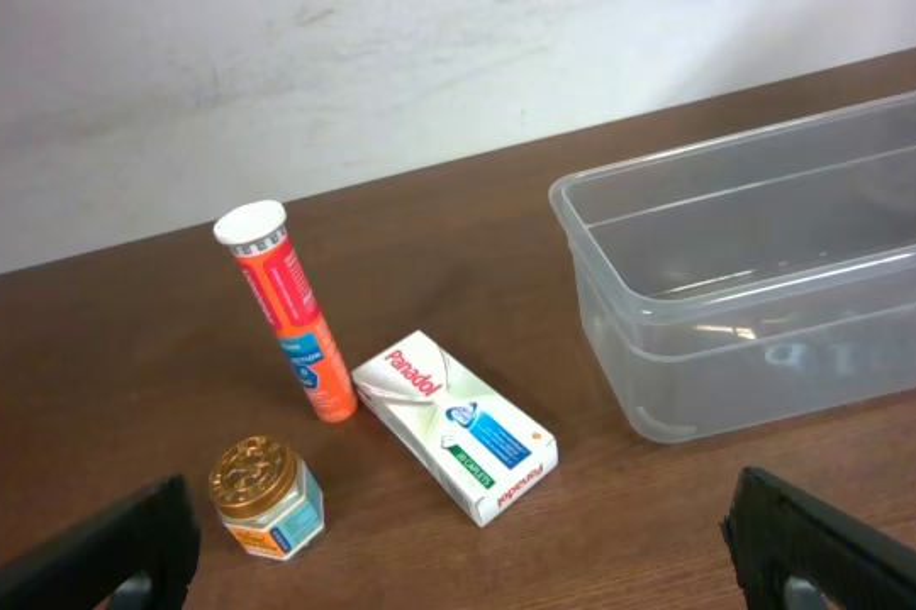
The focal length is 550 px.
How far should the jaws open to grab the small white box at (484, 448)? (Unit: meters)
0.052 m

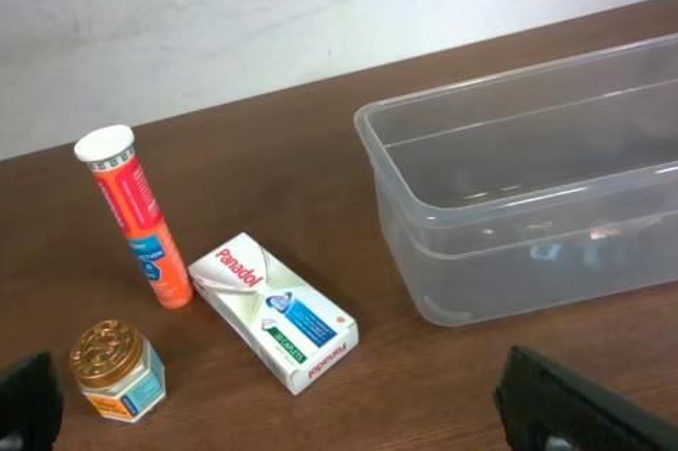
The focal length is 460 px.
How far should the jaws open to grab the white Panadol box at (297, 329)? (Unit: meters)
0.051 m

